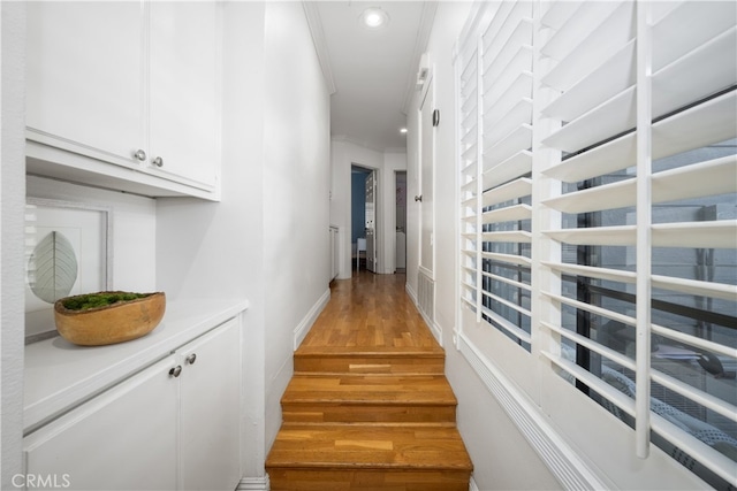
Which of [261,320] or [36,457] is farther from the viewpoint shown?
[261,320]

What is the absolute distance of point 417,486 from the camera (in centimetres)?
131

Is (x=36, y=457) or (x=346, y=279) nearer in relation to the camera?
(x=36, y=457)

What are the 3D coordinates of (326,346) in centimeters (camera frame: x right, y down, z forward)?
(-29, 71, 188)

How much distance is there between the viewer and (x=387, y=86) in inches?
130

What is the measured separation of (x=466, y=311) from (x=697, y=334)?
3.02 ft

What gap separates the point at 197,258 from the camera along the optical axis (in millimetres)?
1276

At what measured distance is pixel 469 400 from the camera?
135 centimetres

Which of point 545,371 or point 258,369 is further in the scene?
point 258,369

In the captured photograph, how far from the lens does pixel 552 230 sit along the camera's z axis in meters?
0.67

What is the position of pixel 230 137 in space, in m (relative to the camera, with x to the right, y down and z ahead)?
(-0.66, -0.52, 1.29)

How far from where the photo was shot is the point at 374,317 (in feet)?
8.56

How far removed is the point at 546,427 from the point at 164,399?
108cm

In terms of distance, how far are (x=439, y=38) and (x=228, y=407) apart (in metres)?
2.62

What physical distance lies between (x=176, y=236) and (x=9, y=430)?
0.98 metres

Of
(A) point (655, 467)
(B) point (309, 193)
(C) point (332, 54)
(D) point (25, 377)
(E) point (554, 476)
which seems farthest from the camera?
(C) point (332, 54)

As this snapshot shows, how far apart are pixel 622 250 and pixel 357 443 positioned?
4.85 ft

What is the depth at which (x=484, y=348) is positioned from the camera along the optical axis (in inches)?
45.8

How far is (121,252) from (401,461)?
5.23ft

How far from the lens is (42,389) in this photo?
53 centimetres

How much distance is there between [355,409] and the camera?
1.56 metres

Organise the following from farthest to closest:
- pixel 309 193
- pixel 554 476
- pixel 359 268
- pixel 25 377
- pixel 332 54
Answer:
pixel 359 268 → pixel 332 54 → pixel 309 193 → pixel 554 476 → pixel 25 377

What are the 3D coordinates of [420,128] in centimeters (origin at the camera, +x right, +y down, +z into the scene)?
(53, -119, 274)
